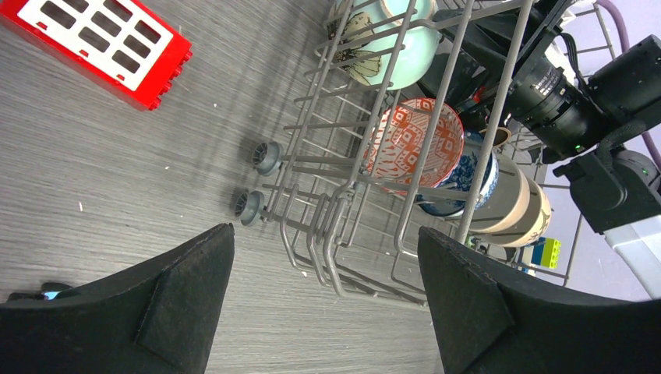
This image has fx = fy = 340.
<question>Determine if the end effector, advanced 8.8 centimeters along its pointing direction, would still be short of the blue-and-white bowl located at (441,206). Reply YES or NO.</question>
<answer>YES</answer>
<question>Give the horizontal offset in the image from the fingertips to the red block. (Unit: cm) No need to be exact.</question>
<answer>15 left</answer>
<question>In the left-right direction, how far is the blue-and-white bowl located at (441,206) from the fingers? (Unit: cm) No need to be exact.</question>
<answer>14 right</answer>
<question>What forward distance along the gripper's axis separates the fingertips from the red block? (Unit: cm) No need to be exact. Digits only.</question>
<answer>15</answer>
